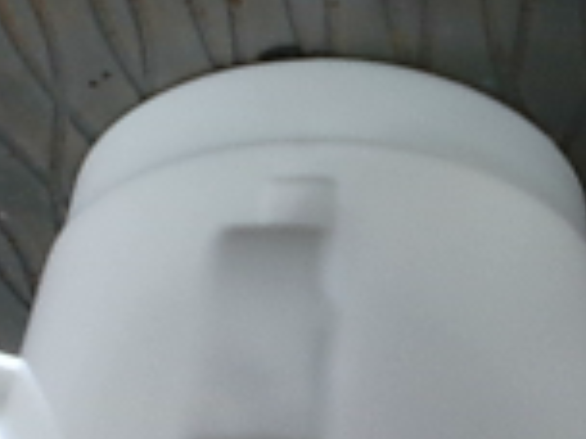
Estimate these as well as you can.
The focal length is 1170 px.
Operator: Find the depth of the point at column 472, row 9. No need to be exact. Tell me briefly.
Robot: About 12 centimeters from the camera.
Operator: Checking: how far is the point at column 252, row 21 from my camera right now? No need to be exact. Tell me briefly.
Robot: About 12 centimeters.
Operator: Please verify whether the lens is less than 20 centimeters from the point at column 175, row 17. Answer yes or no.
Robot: Yes.
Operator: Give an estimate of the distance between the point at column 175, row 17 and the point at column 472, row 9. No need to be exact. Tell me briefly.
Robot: Around 3 centimeters, point to point.
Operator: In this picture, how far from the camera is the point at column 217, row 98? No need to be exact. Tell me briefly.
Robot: Around 13 centimeters.
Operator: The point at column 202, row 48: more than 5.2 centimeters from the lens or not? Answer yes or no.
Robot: Yes.
